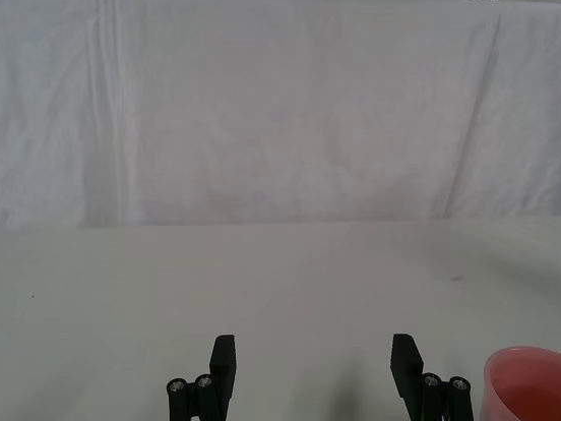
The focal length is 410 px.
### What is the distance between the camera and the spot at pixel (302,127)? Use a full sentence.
By my estimate, the spot at pixel (302,127) is 0.590 m from the camera.

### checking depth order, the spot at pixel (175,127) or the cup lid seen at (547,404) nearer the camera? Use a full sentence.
In this photo, of the spot at pixel (175,127) and the cup lid seen at (547,404), the one closer to the camera is the cup lid seen at (547,404).

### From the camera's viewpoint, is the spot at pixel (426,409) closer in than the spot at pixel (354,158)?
Yep

